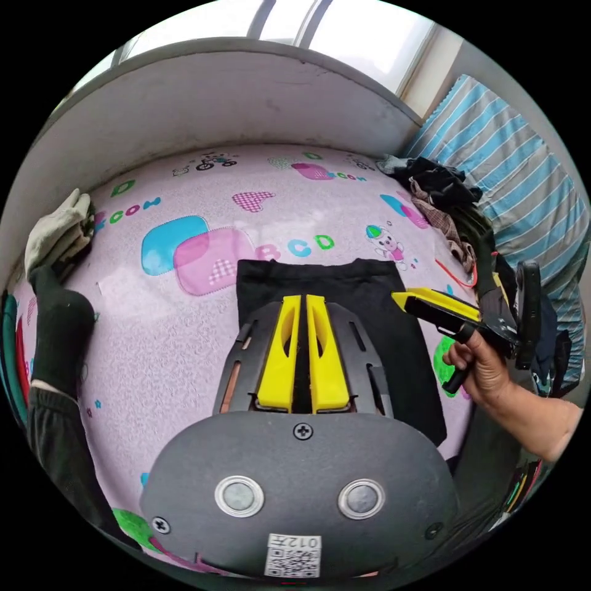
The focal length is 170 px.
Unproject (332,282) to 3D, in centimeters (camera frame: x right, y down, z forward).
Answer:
(5.7, -3.0, 27.6)

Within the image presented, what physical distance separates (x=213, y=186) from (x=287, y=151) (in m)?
0.407

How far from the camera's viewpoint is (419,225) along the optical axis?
0.517 metres

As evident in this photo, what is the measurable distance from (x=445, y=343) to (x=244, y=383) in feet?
1.411

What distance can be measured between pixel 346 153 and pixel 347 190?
1.735ft

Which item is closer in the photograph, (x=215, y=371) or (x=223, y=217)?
(x=215, y=371)

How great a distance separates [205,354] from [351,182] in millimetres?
666

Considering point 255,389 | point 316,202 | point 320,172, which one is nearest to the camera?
point 255,389

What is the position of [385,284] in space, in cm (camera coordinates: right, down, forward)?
(16.5, -3.1, 30.0)

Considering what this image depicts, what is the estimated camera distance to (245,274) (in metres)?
0.236

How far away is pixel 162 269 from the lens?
0.231m

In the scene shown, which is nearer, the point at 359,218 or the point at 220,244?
the point at 220,244

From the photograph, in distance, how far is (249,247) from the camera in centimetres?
28.5

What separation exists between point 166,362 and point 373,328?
0.302 m

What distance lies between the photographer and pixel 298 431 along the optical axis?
1.92 inches

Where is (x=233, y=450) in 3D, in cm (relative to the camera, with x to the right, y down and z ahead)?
(-2.0, 4.7, 4.0)

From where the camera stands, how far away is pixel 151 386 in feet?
0.524

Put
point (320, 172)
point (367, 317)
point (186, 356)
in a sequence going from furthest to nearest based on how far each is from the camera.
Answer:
point (320, 172) > point (367, 317) > point (186, 356)

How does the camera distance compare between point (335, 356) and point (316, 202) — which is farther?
point (316, 202)

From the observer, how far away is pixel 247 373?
70 mm

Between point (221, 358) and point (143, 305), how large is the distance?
0.494 ft

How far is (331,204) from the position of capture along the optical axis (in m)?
0.408

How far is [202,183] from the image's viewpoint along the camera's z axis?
0.346 meters
